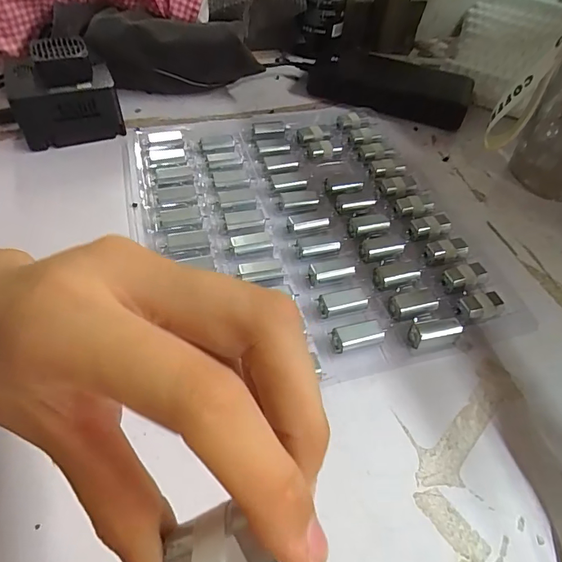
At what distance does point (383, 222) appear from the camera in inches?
11.75

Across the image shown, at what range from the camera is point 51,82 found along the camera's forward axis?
1.064 feet

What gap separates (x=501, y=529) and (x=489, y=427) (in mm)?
49

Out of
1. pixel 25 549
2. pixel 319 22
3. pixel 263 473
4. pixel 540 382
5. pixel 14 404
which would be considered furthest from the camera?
pixel 319 22

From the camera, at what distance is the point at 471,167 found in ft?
1.186

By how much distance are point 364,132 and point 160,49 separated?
0.631ft

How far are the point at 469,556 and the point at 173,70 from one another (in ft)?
1.349

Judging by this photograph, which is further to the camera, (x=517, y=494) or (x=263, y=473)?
(x=517, y=494)

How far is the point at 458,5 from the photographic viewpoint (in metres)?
0.532

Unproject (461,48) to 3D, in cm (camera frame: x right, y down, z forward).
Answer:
(20.2, -26.0, 46.3)

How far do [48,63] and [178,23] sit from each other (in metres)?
0.117

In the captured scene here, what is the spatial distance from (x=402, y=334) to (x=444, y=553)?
0.110m

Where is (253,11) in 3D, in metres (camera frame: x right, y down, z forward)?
(-0.030, -0.295, 0.453)

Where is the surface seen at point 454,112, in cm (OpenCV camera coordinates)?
(16.6, -16.1, 39.6)

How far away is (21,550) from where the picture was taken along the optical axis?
0.575 ft

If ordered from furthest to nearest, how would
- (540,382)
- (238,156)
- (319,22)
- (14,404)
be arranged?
(319,22), (238,156), (540,382), (14,404)

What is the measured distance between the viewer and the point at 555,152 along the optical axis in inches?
13.78

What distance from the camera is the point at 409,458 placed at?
0.208m

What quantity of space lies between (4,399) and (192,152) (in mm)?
271

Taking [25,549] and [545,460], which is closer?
[25,549]

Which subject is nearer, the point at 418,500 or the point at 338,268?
the point at 418,500

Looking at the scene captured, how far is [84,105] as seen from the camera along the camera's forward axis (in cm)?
32.6

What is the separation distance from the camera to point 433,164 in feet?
1.187
